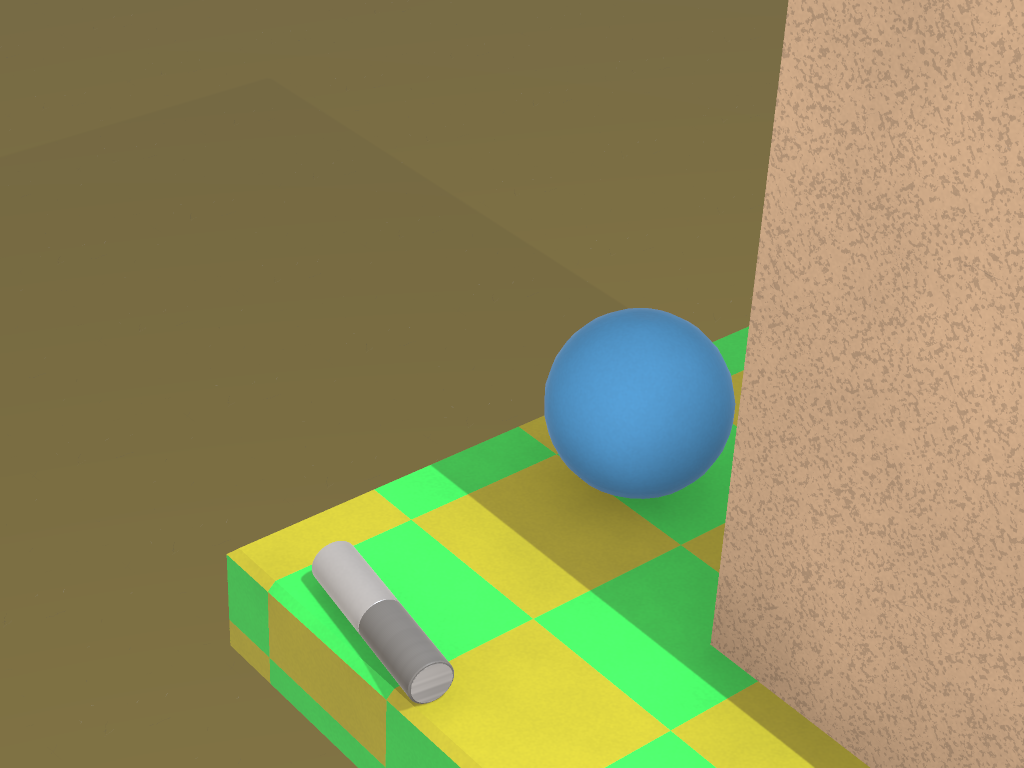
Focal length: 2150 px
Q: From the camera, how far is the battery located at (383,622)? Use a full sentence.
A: Relative to the camera, the battery located at (383,622) sits at a depth of 433 millimetres.
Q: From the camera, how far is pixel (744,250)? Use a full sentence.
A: Relative to the camera, pixel (744,250) sits at a depth of 2425 millimetres.
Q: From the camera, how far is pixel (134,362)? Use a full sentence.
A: Relative to the camera, pixel (134,362) sits at a depth of 2184 millimetres.
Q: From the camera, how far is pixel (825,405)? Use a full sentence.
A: Relative to the camera, pixel (825,405) sits at a depth of 394 millimetres.
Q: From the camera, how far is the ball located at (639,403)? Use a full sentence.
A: Relative to the camera, the ball located at (639,403) sits at a depth of 461 millimetres.
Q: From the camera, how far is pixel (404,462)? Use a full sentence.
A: Relative to the camera, pixel (404,462) sits at a depth of 2059 millimetres.
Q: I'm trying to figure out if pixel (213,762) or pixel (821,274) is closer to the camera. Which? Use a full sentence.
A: Checking pixel (213,762) against pixel (821,274), the one with less depth is pixel (821,274).
